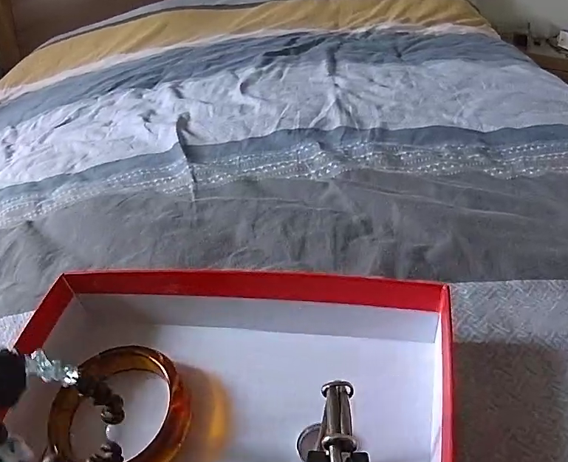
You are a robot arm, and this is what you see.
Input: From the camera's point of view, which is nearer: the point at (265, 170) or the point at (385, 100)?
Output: point at (265, 170)
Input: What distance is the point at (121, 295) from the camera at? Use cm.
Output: 23.4
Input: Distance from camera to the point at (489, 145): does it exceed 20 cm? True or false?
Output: True
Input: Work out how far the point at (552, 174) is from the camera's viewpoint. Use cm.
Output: 35.3
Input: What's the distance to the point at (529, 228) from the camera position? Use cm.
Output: 28.3
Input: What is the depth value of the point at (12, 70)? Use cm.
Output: 128.3
